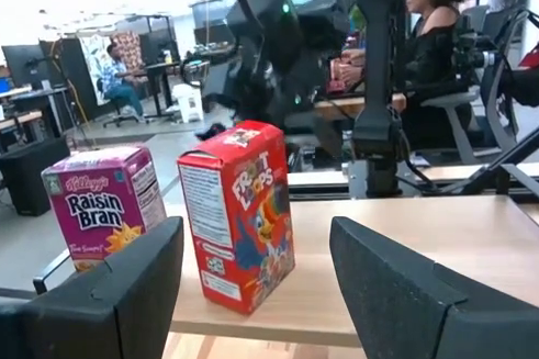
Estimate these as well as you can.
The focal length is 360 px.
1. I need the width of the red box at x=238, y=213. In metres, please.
approximately 0.075 metres
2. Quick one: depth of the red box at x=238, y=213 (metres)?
approximately 0.234 metres
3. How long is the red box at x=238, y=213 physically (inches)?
approximately 5.1 inches
